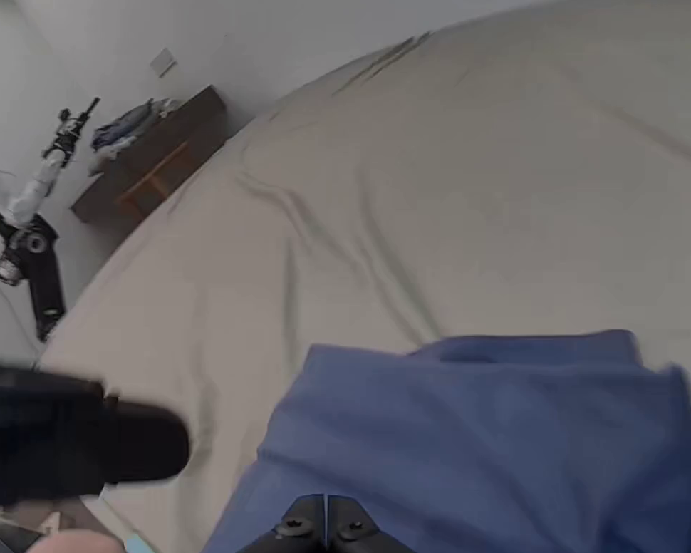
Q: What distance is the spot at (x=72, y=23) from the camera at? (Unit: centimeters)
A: 163.6 centimeters
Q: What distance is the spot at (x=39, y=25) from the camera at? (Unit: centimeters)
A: 168.8 centimeters
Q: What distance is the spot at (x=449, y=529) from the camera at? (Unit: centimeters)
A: 15.2 centimeters
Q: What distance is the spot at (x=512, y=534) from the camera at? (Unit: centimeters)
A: 13.4 centimeters
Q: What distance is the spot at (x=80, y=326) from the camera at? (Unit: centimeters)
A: 78.0 centimeters
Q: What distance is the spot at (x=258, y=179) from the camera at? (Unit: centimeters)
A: 79.0 centimeters
